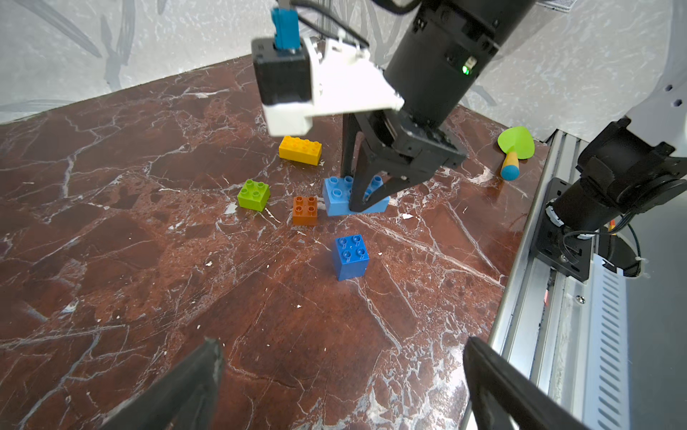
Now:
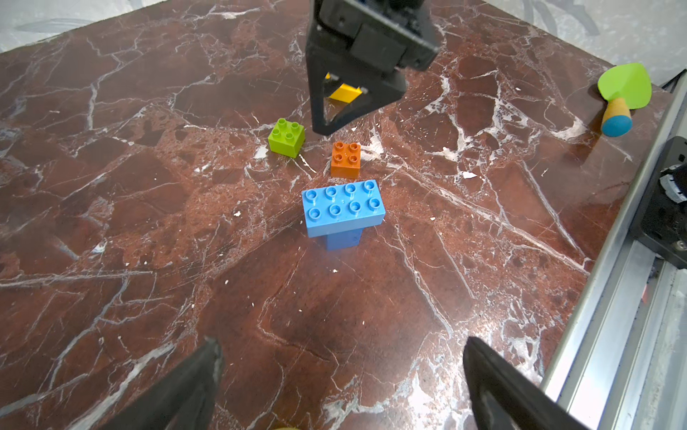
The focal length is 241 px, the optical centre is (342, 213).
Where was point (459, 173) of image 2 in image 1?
[400, 215]
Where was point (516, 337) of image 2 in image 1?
[452, 345]
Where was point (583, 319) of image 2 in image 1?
[503, 324]
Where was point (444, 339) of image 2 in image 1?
[394, 355]
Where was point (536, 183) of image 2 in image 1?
[459, 219]
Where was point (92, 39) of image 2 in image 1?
[71, 117]
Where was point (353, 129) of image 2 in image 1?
[311, 184]
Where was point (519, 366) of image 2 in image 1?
[456, 370]
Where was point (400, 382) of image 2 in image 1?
[359, 398]
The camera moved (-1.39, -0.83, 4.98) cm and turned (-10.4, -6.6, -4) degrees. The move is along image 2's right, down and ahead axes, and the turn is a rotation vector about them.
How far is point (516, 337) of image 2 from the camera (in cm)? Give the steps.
Match in image 1: (452, 345)
Lens distortion: small, but non-square pixels can throw off triangulation
Estimated depth ≈ 21.2 cm
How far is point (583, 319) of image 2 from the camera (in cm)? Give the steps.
Match in image 1: (503, 324)
Lens distortion: small
Without the rotation = (503, 324) rotated by (10.4, 6.6, 4) degrees = (526, 293)
Parallax in x = 526 - 583 = -57 px
Pixels from centre = 526 - 342 = 184 px
Depth = (focal length · move right - pixels from centre · move ahead) / parallax = (241 · (-1.39) - 184 · 4.98) / (-57) = (-334.99 - 916.32) / (-57) = -1251.31 / (-57) = 22.0 cm
